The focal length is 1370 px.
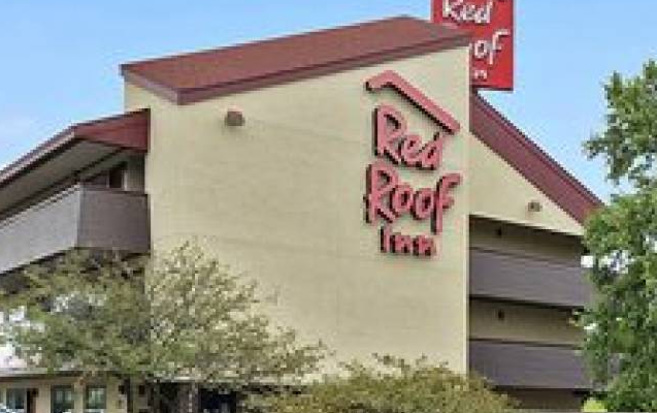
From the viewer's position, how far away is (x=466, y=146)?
43746 millimetres

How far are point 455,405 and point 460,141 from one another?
21121 mm

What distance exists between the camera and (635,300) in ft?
128

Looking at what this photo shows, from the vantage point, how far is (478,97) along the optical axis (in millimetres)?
47656

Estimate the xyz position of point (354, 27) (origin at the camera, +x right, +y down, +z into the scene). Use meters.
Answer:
(0.82, -5.67, 43.54)

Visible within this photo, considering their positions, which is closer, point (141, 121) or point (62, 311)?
point (62, 311)

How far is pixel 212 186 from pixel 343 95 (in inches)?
227

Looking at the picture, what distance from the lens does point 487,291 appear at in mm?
46599

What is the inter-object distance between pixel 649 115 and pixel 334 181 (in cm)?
958

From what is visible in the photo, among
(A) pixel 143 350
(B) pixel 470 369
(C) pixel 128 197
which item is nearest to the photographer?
(A) pixel 143 350

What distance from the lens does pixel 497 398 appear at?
80.1 feet

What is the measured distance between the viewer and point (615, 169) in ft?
138

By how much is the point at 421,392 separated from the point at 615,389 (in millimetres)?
18114

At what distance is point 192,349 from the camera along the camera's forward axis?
2778cm

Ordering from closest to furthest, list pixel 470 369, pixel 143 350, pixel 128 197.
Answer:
pixel 143 350, pixel 128 197, pixel 470 369

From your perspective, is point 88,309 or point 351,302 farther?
point 351,302

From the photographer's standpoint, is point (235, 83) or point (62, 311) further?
point (235, 83)

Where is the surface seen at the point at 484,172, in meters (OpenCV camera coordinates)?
(5.38, -1.16, 47.23)

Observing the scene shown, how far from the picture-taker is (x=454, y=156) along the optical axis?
43.4 m

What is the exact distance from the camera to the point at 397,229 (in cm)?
4163

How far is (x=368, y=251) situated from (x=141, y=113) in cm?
797

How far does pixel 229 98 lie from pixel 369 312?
7.91 metres

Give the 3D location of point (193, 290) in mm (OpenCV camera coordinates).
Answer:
(-2891, 1801, 29480)
